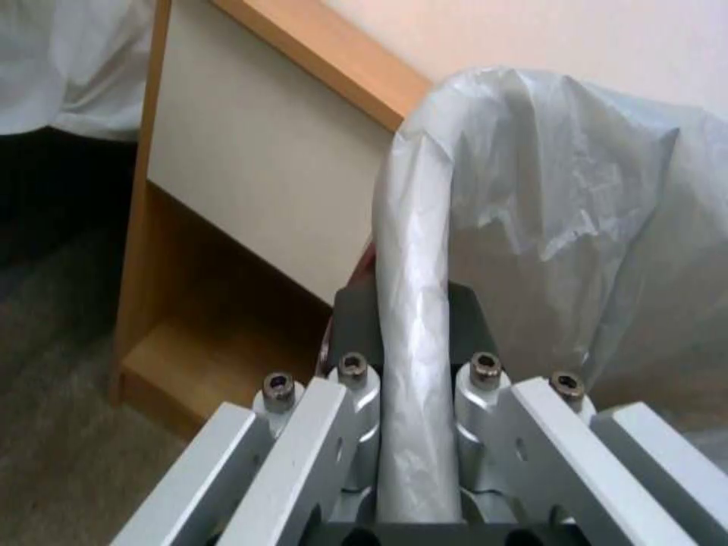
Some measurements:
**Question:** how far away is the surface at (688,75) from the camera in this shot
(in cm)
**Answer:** The surface at (688,75) sits about 53.0 centimeters away.

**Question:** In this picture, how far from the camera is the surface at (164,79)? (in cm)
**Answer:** Close to 33.0 centimeters.

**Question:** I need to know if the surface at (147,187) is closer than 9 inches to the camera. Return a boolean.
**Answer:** false

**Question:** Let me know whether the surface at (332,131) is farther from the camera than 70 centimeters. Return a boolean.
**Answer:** false

